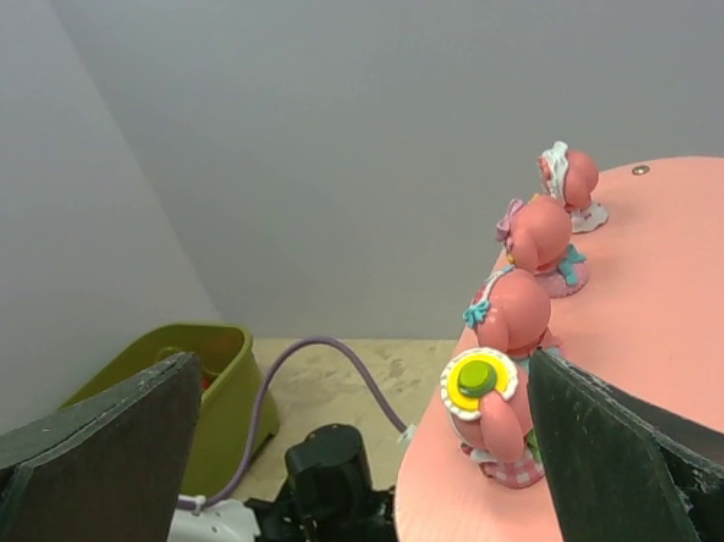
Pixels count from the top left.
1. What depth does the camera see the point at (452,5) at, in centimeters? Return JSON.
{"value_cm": 65.9}
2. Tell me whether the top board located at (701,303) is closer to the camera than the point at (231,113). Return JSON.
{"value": true}
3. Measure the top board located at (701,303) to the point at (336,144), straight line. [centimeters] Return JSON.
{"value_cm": 61.5}
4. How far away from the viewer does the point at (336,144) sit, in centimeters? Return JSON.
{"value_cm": 83.5}
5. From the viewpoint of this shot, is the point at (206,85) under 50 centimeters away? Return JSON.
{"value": false}
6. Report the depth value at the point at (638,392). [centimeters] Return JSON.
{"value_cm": 26.0}
